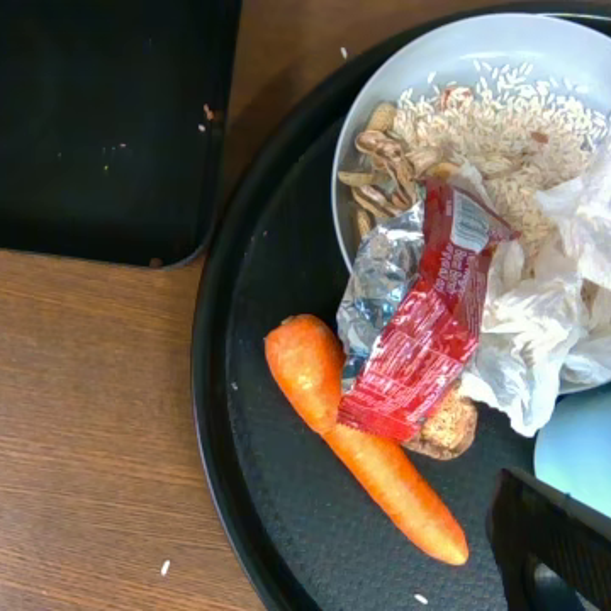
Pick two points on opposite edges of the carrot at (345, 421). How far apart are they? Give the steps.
Actual size ≈ 12.5 cm
Opposite edges: (281, 323), (437, 559)
Size in the image = √((437 − 281)² + (559 − 323)²) = 283 px
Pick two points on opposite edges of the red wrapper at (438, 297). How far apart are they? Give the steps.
Actual size ≈ 10.5 cm
Opposite edges: (385, 435), (476, 199)
Size in the image = √((476 − 385)² + (435 − 199)²) = 253 px
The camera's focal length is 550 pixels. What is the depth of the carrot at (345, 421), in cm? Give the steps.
Depth = focal length × actual size ÷ size in the image = 550 × 12.5 ÷ 283 = 24.3 cm
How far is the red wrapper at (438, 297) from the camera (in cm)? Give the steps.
Depth = focal length × actual size ÷ size in the image = 550 × 10.5 ÷ 253 = 22.8 cm
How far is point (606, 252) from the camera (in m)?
0.23
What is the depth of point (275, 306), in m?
0.27
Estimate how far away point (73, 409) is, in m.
0.26
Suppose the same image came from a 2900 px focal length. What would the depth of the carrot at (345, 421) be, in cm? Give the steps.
Depth = focal length × actual size ÷ size in the image = 2900 × 12.5 ÷ 283 = 128.1 cm
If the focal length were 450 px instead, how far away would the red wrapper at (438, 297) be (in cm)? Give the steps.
Depth = focal length × actual size ÷ size in the image = 450 × 10.5 ÷ 253 = 18.7 cm
